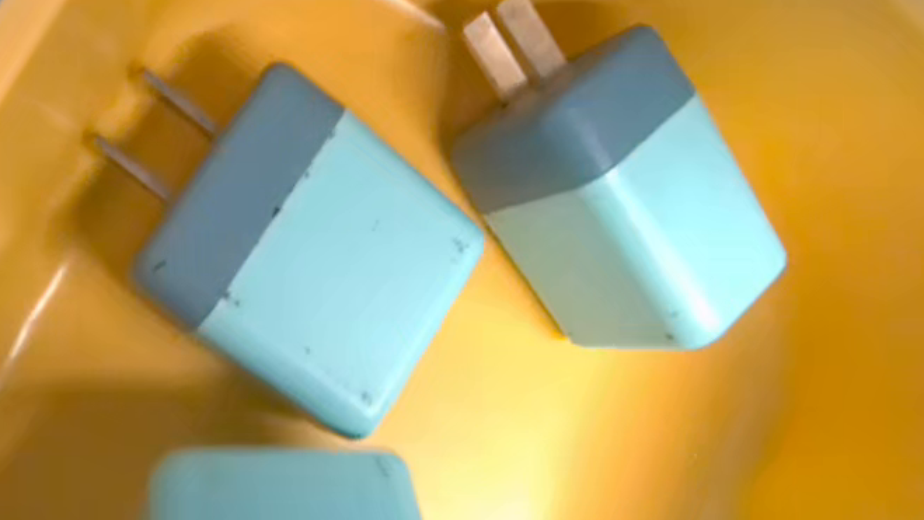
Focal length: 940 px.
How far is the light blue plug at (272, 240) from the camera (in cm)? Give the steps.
Actual span ~ 3.8 cm
Edges: (202, 340), (357, 120)
Span in the image = sqrt((357 - 202)**2 + (340 - 120)**2) = 269 px
Distance = focal length * actual span / span in the image = 940 * 3.8 / 269 = 13.3 cm
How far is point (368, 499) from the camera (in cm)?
11.8
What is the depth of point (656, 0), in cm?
15.3
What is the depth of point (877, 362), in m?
0.16
